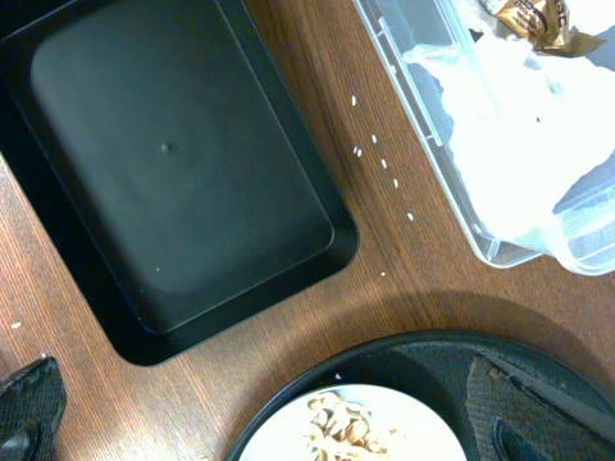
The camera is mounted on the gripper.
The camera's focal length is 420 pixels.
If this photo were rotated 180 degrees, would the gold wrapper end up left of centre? yes
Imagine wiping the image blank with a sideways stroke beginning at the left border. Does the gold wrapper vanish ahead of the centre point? no
